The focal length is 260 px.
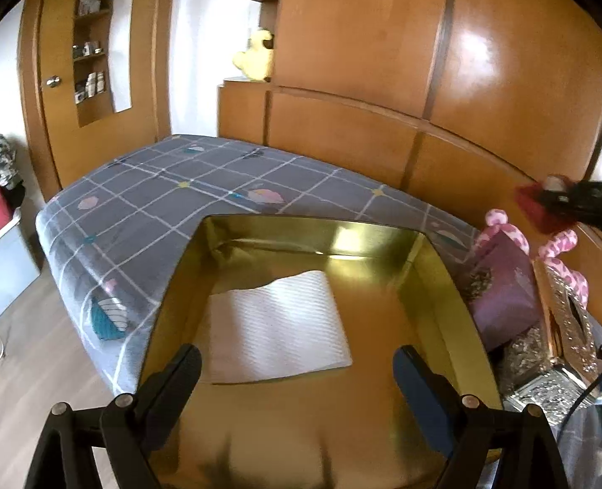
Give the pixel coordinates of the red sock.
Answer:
[534, 208]

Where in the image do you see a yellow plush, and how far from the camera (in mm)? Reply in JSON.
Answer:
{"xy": [256, 56], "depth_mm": 583}

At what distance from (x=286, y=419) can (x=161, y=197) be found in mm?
411

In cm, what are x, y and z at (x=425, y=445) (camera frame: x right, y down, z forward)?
(11.0, 16.9, 15.2)

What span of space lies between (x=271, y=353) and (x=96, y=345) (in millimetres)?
202

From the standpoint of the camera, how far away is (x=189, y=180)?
0.468m

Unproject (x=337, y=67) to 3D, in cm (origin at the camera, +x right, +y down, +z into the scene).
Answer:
(8.3, -40.1, 47.5)

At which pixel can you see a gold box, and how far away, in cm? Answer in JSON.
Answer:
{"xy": [311, 222], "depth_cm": 30.6}

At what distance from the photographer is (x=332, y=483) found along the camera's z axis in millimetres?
129

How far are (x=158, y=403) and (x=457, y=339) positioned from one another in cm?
26.2

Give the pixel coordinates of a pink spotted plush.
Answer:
[517,237]

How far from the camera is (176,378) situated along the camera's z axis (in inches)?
3.02

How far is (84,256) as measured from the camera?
0.278 m

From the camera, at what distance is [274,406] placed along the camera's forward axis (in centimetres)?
17.7

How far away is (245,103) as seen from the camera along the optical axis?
653 mm

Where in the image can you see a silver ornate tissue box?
(566, 329)

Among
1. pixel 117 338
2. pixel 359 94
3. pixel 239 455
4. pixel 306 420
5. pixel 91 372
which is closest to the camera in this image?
pixel 239 455

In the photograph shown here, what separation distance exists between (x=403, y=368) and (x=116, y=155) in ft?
6.248

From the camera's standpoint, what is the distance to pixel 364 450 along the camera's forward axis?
0.497 ft

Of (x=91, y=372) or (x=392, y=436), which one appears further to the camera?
(x=91, y=372)

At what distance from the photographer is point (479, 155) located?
1.347 ft

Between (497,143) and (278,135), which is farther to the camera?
(278,135)

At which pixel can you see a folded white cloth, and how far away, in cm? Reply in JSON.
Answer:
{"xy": [278, 325], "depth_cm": 22.7}
